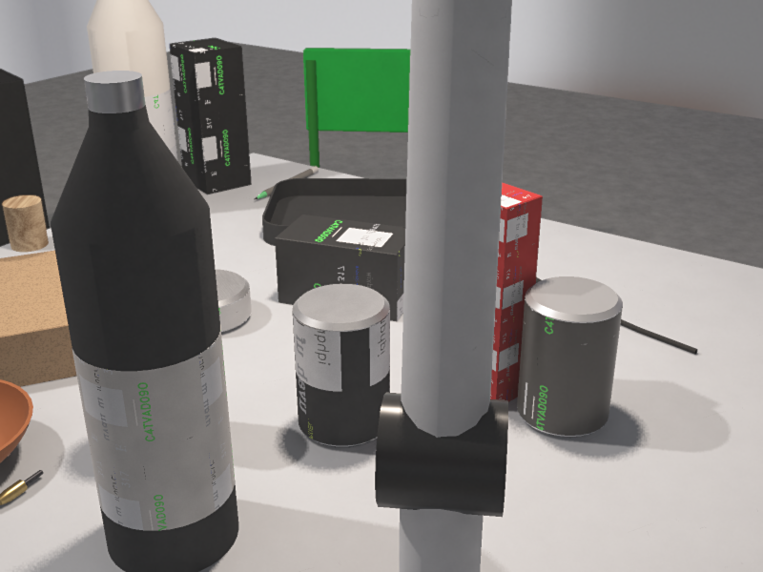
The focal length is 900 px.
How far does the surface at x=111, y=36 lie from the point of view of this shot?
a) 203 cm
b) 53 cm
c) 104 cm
c) 104 cm
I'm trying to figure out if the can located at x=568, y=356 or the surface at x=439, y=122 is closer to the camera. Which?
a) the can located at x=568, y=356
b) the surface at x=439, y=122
b) the surface at x=439, y=122
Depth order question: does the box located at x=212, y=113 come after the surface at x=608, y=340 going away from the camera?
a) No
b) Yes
b) Yes
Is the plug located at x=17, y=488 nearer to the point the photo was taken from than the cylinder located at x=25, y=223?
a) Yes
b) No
a) Yes
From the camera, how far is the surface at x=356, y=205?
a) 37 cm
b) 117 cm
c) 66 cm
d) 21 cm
b) 117 cm
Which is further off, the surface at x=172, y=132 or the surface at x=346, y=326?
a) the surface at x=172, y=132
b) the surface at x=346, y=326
a) the surface at x=172, y=132
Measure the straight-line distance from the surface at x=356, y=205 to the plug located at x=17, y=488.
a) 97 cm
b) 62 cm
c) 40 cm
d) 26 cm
b) 62 cm
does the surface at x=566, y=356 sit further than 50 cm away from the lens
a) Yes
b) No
a) Yes
